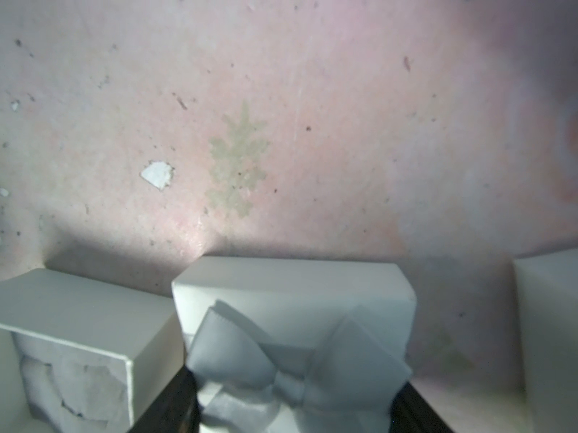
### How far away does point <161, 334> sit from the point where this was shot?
approximately 8.7 cm

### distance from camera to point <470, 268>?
approximately 8.4 cm

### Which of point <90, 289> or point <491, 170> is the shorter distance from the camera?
point <491, 170>

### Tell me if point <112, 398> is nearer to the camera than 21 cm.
yes

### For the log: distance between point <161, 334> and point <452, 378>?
approximately 11.2 cm

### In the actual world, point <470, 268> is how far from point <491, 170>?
approximately 3.0 cm

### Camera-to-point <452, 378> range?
approximately 9.5 cm

